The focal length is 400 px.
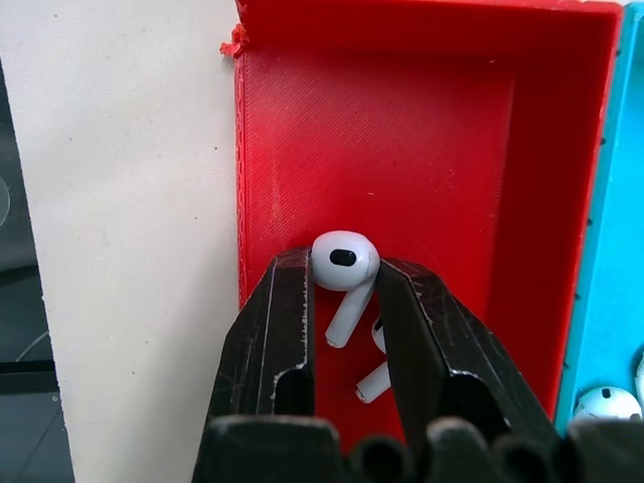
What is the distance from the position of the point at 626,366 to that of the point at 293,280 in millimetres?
109

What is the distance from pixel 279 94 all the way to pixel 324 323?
0.060m

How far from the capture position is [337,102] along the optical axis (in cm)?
9.5

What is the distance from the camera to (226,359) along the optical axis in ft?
0.205

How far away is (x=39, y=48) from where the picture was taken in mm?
93

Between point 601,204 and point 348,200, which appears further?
point 348,200

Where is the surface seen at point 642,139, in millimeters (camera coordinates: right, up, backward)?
(85, 26, -103)

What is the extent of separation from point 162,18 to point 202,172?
1.45 inches

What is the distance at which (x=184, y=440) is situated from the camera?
117 millimetres

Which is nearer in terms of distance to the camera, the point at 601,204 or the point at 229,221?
the point at 601,204

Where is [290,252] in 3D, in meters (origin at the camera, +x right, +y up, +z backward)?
(-0.006, -0.003, -0.092)

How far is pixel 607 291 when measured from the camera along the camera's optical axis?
0.368ft

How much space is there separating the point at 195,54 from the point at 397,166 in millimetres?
56

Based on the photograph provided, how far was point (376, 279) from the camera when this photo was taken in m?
0.095

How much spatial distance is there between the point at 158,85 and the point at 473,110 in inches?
3.03

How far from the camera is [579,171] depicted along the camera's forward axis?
0.078m

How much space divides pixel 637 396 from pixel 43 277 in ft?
0.561

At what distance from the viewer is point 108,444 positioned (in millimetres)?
115

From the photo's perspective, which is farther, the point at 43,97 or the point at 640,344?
the point at 640,344

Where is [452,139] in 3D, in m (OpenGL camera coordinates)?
(0.034, 0.025, -0.098)

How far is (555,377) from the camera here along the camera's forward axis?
0.280ft
